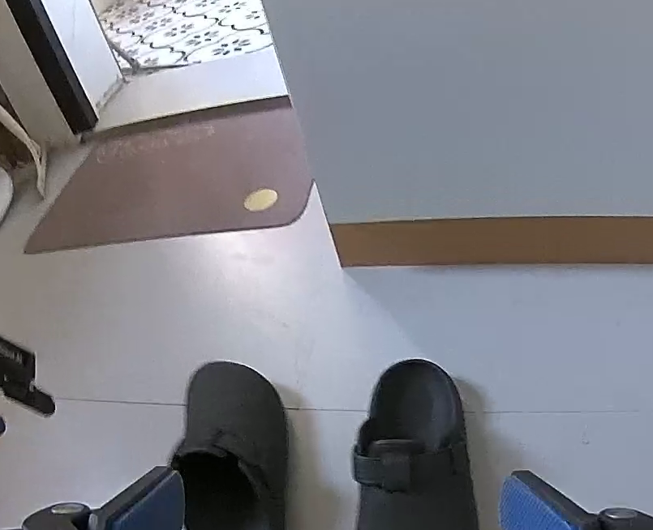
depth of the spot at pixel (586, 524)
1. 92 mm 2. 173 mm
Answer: 1. 92 mm
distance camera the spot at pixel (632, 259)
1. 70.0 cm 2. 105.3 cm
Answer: 1. 70.0 cm
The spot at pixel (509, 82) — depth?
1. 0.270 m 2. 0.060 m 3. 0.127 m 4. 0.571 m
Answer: 4. 0.571 m
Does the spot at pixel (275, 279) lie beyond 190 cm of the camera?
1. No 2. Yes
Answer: 1. No
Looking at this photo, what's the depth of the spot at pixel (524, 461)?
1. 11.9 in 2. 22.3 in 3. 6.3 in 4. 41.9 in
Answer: 2. 22.3 in
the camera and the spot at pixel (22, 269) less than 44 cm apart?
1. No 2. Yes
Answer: 1. No
